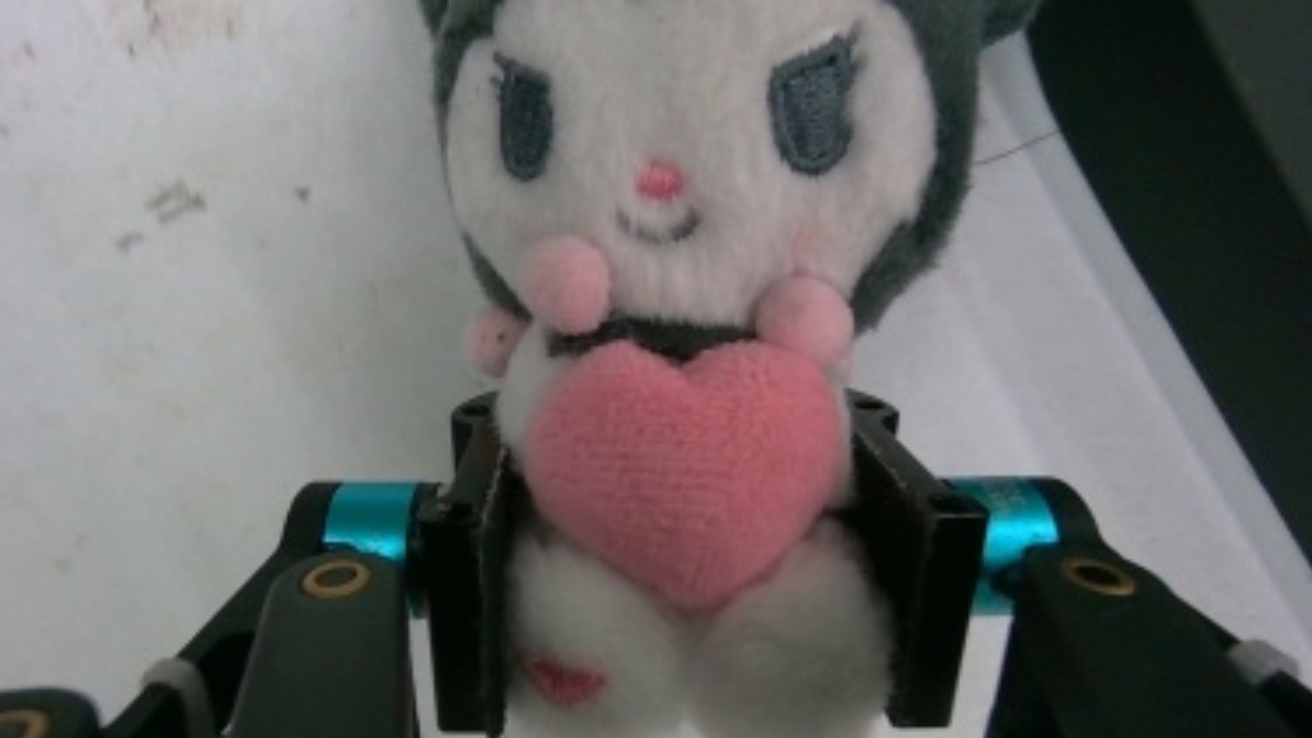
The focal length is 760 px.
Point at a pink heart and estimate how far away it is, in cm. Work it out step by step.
Pixel: (687, 459)
Edges: (571, 371), (804, 526)
Span in pixels = sqrt((804 - 571)^2 + (526 - 371)^2) = 280 px
Physical span ≈ 2.8 cm
Distance = focal length * physical span / span in pixels = 760 * 2.8 / 280 = 7.6 cm
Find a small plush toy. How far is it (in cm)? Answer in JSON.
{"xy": [708, 148], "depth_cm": 7.0}
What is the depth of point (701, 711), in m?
0.079
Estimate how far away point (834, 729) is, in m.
0.077
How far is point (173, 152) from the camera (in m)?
0.124
